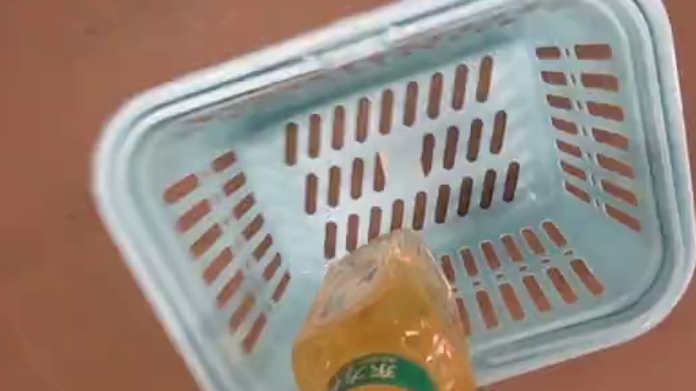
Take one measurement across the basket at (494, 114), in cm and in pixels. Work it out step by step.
Real size ~ 32.2 cm
Edges: (143, 287), (680, 115)
Size in pixels = sqrt((680 - 143)**2 + (287 - 115)**2) = 564 px
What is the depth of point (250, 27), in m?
0.423
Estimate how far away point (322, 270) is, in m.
0.502
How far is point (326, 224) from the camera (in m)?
0.485
